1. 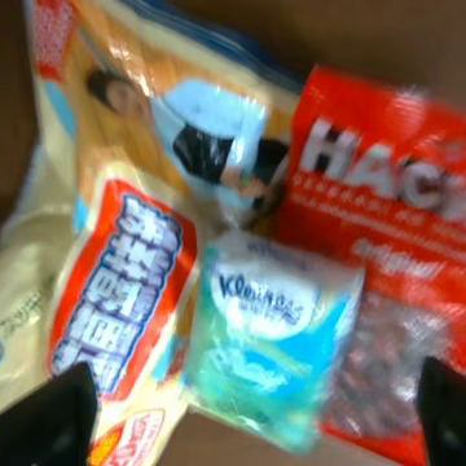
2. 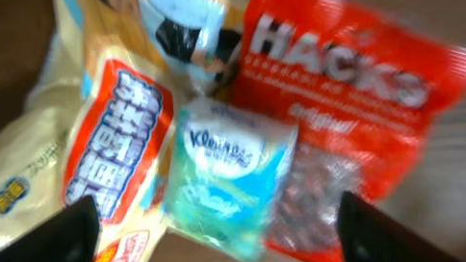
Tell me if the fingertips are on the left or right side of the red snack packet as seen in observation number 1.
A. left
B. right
A.
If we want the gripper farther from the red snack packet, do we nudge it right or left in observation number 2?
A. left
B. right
A.
